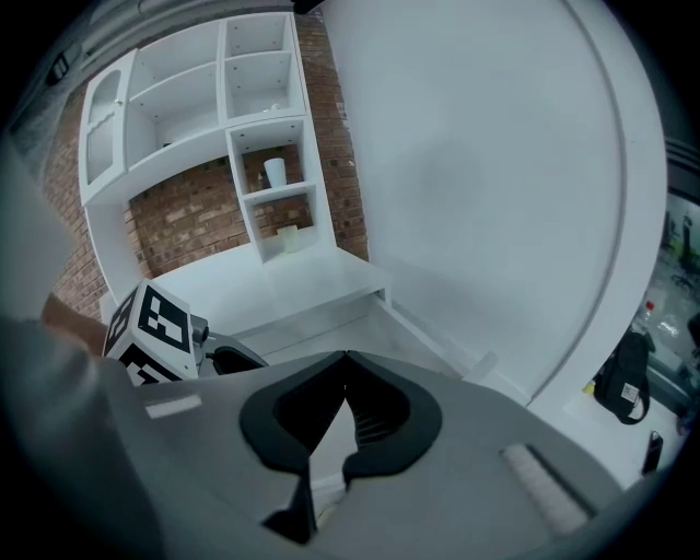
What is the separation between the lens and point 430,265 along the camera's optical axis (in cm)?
64.8

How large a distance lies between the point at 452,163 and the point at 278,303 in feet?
2.027

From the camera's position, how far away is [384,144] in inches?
24.28

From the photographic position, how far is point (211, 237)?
689 millimetres

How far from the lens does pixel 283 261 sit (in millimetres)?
551

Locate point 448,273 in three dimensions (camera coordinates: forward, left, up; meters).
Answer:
(0.574, -0.378, 0.005)

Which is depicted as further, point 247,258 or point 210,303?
point 247,258

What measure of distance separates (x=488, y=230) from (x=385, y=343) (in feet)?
1.415

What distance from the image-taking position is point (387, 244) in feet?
2.881

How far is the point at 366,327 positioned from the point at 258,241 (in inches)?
21.30

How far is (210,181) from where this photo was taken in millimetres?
598

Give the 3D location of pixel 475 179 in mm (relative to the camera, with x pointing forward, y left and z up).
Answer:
(365, -358, 273)

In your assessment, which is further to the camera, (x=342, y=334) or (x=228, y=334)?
(x=342, y=334)

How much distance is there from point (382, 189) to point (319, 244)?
416 mm

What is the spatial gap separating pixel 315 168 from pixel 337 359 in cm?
61.8

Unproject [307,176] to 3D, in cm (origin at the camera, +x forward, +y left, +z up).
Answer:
(62.8, 17.7, 41.8)

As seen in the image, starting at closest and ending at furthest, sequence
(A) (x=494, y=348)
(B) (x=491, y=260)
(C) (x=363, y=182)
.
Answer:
(B) (x=491, y=260) → (A) (x=494, y=348) → (C) (x=363, y=182)

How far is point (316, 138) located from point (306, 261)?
0.739 m

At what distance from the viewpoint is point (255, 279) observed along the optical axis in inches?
17.45

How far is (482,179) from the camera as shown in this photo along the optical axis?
1.129 ft

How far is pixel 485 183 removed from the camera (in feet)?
1.124

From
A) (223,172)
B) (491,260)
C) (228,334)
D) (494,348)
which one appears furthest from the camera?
(223,172)
